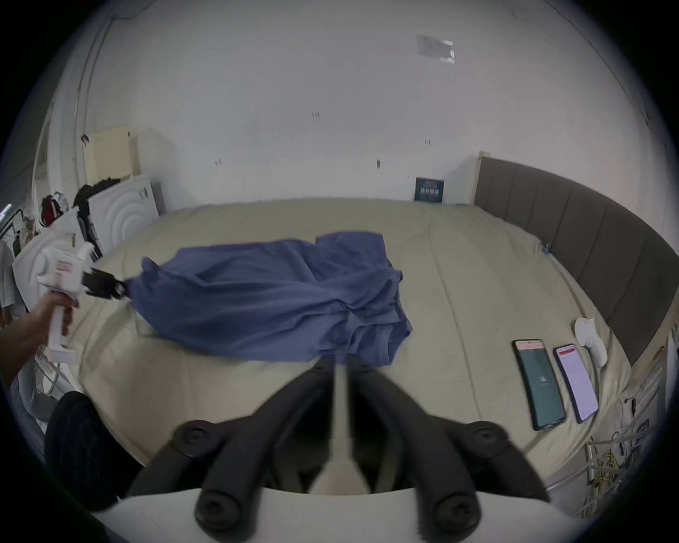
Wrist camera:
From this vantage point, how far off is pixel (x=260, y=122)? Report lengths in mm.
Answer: 873mm.
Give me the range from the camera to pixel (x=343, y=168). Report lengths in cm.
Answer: 102cm.
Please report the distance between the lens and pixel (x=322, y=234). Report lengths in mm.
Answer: 574mm.
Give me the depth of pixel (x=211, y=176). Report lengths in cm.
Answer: 105cm.
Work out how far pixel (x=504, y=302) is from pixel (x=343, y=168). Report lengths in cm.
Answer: 99cm.
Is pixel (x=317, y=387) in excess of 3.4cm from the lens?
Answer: Yep.
